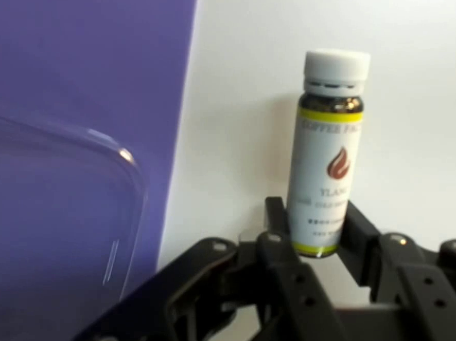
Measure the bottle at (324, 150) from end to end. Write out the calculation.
Physical size ~ 7.9 cm
Edge pixels: (310, 256), (338, 50)
Size in the image = sqrt((338 - 310)**2 + (256 - 50)**2) = 208 px
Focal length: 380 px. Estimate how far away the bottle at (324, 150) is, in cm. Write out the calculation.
Distance from the camera = focal length * physical size / size in the image = 380 * 7.9 / 208 = 14.4 cm
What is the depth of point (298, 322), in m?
0.080
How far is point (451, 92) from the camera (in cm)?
16.9
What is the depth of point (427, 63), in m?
0.167
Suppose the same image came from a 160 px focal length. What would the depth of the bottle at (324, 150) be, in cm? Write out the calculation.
Distance from the camera = focal length * physical size / size in the image = 160 * 7.9 / 208 = 6.1 cm
